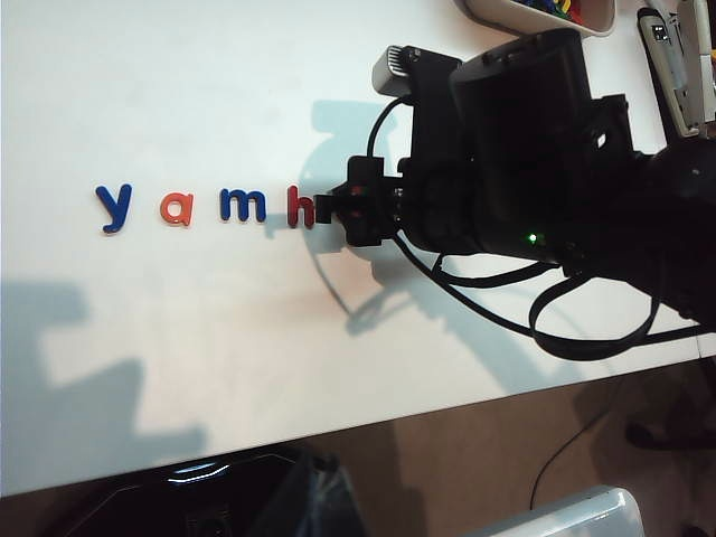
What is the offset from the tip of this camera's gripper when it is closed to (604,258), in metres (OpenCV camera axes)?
(0.113, -0.043, 0.128)

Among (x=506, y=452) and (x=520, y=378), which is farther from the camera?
(x=506, y=452)

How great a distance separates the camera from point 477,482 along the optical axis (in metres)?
1.333

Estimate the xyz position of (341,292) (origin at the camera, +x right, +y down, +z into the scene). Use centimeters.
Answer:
(-2.1, 1.9, 41.4)

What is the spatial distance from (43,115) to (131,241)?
0.101 metres

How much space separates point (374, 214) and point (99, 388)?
8.32 inches

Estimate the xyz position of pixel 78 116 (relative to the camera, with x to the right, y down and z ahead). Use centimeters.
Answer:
(-20.0, -10.6, 35.4)

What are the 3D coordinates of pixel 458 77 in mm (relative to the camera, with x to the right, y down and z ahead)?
(42, -89, 237)

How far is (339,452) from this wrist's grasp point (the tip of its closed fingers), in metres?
1.165

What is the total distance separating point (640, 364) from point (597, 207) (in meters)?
0.389

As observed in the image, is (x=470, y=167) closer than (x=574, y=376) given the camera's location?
Yes

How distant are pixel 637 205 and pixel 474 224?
0.091 m

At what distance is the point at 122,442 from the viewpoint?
1.088ft

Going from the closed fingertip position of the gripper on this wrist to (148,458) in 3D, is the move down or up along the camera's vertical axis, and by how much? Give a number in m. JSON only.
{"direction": "down", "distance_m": 0.086}

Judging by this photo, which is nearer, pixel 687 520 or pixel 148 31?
pixel 148 31

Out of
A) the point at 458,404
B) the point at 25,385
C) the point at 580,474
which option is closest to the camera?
the point at 25,385

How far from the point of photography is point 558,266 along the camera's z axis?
266mm

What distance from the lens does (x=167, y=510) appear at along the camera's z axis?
88.5cm

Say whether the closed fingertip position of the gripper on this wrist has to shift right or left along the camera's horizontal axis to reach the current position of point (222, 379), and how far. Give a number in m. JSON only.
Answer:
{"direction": "left", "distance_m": 0.095}

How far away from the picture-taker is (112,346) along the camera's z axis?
0.338 meters

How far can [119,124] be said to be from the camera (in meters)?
0.364

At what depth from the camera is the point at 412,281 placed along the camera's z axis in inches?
17.48

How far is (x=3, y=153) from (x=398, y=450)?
110.6cm

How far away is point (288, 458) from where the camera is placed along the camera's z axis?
988mm

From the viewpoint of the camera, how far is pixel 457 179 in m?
0.298

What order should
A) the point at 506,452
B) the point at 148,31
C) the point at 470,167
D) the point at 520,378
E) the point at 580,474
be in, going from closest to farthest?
the point at 470,167
the point at 148,31
the point at 520,378
the point at 506,452
the point at 580,474

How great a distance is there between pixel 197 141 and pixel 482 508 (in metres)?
1.259
